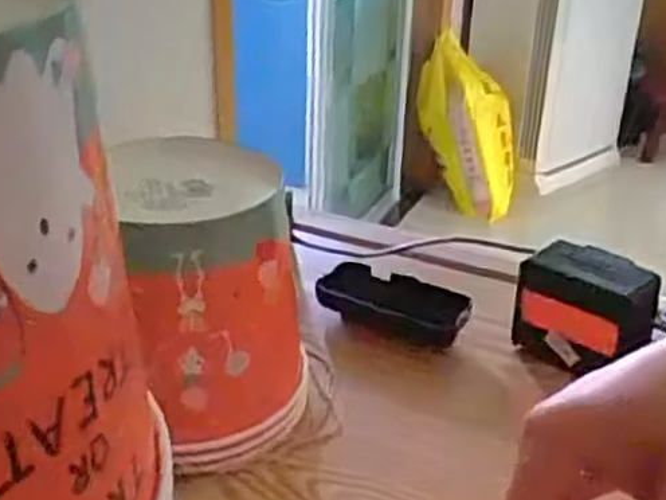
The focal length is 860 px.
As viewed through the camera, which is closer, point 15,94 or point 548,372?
point 15,94

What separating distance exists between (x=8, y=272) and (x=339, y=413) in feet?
1.328

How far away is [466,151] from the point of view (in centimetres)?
256.7

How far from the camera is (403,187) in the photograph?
8.398 feet

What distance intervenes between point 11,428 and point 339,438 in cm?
37.4

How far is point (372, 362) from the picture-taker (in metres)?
0.594

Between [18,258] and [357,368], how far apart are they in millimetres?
441

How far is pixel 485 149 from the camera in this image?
2.569 m

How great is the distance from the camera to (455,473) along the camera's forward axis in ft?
1.654

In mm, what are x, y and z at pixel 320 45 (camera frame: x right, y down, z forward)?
(-38, -598, 2509)

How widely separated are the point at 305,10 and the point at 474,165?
67.1cm

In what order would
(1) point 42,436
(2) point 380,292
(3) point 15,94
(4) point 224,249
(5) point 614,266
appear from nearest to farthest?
(3) point 15,94 < (1) point 42,436 < (4) point 224,249 < (5) point 614,266 < (2) point 380,292

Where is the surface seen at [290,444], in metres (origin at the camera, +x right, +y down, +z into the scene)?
(-0.025, 0.115, 0.514)

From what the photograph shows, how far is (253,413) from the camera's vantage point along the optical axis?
0.494m

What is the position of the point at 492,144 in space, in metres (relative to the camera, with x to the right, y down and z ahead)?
(0.460, -0.308, 2.566)

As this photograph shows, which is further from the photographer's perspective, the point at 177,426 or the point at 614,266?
the point at 614,266

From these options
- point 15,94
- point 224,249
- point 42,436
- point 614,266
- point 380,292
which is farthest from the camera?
point 380,292

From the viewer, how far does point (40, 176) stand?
0.162 meters

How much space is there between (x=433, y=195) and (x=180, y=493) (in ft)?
7.133

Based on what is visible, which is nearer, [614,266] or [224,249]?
[224,249]

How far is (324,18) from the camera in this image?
2.407 m

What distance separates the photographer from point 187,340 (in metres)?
0.457

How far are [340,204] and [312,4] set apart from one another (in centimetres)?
59.9
